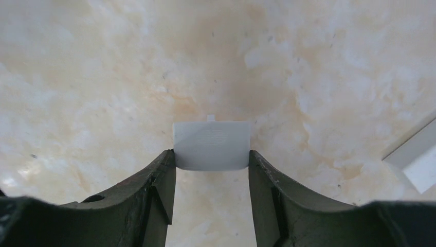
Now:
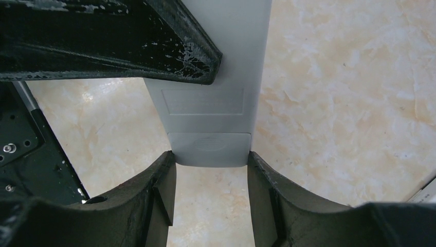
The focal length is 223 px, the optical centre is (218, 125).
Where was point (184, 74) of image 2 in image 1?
moved
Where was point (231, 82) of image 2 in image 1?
moved
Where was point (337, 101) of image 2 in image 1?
out of view
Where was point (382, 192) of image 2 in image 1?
[417, 90]
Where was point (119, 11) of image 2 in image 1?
moved
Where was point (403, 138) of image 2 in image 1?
out of view
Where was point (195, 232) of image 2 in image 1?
[115, 156]
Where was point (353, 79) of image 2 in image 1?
out of view
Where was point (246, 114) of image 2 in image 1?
moved
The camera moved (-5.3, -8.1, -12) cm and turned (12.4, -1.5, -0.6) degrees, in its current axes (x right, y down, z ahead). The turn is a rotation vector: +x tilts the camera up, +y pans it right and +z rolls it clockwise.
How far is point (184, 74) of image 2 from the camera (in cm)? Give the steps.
Match in image 1: it moved, so can't triangulate
Estimated depth ≈ 8.0 cm
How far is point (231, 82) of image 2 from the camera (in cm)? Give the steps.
Match in image 1: it moved, so can't triangulate
Estimated depth ≈ 9.3 cm
